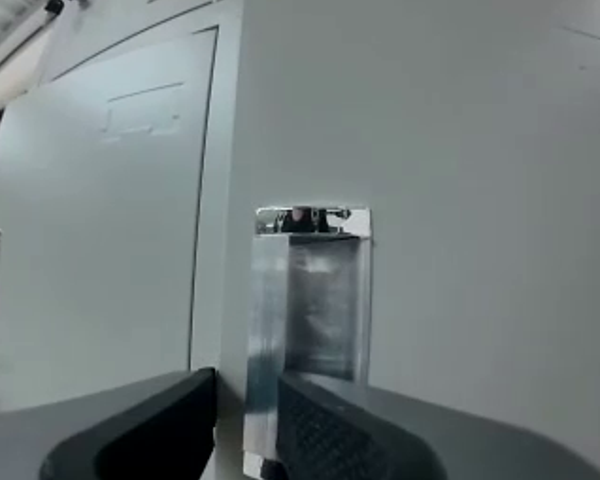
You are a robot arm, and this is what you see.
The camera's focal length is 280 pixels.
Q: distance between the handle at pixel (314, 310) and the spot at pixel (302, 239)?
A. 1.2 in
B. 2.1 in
A
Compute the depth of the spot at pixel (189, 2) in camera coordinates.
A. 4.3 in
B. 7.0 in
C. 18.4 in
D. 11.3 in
B
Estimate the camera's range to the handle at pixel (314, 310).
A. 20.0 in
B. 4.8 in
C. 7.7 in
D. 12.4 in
B
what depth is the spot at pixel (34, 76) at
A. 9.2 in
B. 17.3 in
A
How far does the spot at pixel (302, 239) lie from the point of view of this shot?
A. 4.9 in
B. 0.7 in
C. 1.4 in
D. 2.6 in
A
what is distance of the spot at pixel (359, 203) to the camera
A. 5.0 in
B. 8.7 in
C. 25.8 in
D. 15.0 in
A
